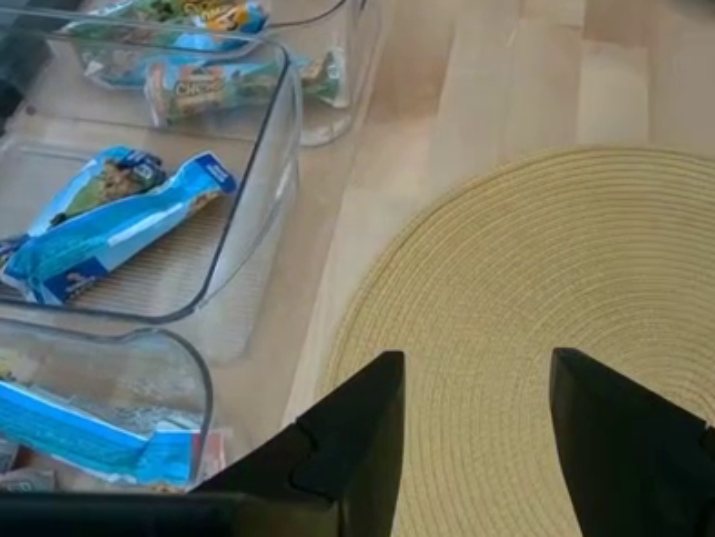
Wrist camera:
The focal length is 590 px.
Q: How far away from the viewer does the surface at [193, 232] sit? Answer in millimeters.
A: Approximately 367mm.
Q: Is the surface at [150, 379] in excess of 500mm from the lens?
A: No.
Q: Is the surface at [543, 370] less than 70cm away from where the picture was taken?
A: Yes.
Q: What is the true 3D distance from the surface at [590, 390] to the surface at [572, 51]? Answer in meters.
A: Approximately 0.397m.
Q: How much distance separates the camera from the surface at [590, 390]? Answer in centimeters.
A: Approximately 8.3cm.
